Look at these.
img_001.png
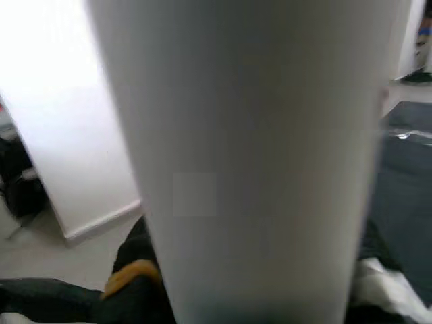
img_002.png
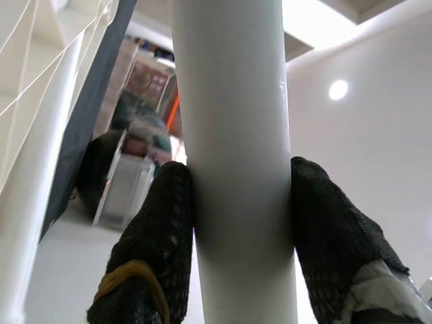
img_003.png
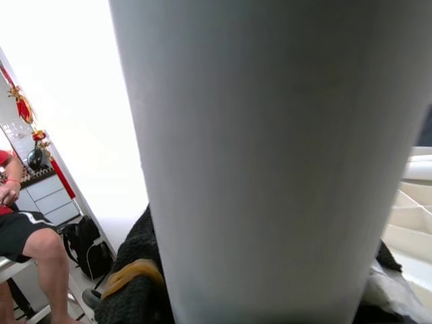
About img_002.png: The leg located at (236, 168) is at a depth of 8 centimeters.
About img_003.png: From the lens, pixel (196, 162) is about 5 centimeters away.
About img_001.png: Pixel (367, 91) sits 4 centimeters from the camera.
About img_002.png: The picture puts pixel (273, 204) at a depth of 8 centimeters.
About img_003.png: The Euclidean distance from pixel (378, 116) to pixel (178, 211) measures 4 centimeters.
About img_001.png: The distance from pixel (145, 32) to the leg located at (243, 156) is 2 centimeters.
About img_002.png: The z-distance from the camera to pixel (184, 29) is 8 centimeters.
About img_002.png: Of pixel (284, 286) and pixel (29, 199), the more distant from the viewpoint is pixel (29, 199).
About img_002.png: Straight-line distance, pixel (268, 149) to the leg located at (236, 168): 1 centimeter.
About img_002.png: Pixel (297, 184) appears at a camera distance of 8 centimeters.
